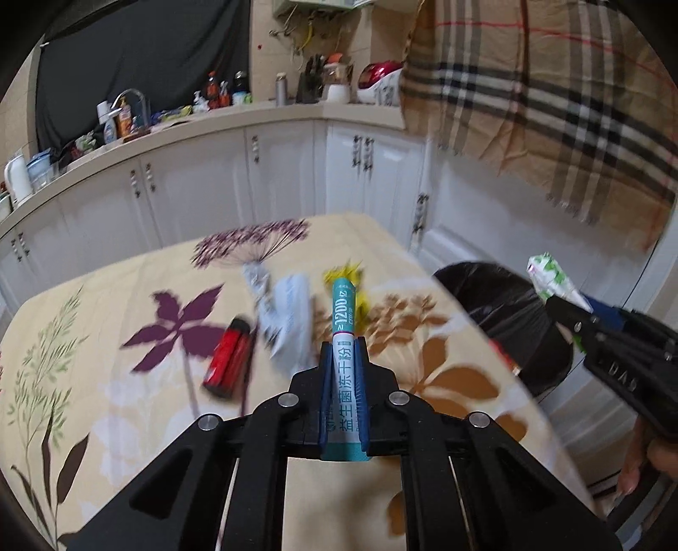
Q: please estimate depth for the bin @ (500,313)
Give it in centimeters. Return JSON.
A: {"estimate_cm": 42.0}
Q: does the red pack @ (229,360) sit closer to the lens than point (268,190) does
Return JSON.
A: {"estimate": true}
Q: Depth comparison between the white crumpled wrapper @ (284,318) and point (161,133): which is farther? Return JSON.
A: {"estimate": "point (161,133)"}
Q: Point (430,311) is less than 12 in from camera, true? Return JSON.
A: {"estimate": true}
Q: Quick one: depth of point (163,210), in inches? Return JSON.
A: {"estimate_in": 32.9}
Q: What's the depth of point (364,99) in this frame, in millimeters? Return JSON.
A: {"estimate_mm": 910}
